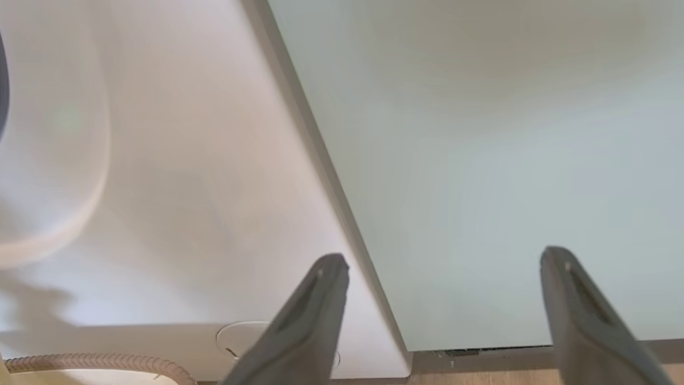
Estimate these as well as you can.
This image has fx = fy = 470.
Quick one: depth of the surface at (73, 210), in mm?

Maybe 368 millimeters.

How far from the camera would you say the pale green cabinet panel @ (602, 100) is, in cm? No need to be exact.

It's 21 centimeters away.

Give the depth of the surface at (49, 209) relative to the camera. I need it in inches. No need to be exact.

Maybe 15 inches.

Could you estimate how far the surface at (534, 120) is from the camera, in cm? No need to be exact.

That's 22 centimeters.

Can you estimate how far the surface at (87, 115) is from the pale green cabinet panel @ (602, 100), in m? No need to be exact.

Somewhere around 0.28 meters.

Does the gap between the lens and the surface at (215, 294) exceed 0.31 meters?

Yes

